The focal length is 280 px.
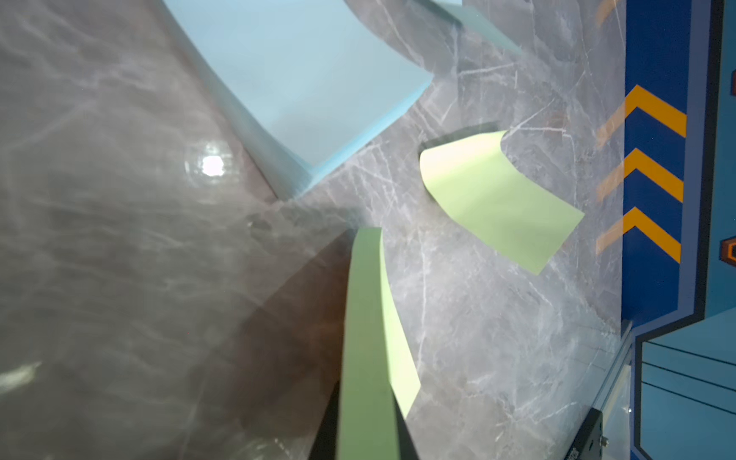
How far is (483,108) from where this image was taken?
0.166 metres

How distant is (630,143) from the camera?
435 millimetres

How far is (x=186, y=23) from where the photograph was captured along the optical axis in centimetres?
6.8

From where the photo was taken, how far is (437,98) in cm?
14.0

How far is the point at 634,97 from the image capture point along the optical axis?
0.422 m

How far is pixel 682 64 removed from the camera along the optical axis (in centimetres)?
38.2

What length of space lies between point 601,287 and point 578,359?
0.097 metres

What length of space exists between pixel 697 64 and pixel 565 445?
46.8 centimetres

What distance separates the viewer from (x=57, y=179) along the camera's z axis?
0.061 metres

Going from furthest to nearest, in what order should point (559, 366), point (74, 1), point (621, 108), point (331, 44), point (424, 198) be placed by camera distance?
point (621, 108)
point (559, 366)
point (424, 198)
point (331, 44)
point (74, 1)

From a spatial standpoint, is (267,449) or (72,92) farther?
(267,449)

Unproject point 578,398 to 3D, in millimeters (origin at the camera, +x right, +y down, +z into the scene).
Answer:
(228, 171, 310)

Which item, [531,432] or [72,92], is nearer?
[72,92]

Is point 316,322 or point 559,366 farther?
point 559,366

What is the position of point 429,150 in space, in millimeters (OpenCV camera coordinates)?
(29, -35, 135)

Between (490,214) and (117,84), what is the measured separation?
141 mm

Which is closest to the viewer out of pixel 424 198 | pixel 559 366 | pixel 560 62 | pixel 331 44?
pixel 331 44

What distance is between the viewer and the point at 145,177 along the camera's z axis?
7.0 cm

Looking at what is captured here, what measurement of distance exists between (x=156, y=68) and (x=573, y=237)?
324 mm

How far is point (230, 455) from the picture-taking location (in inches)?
3.37

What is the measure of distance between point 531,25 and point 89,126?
24.6cm

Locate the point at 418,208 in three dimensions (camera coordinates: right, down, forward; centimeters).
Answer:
(2.4, -0.9, 13.4)

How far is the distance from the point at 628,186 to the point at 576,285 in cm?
27.6
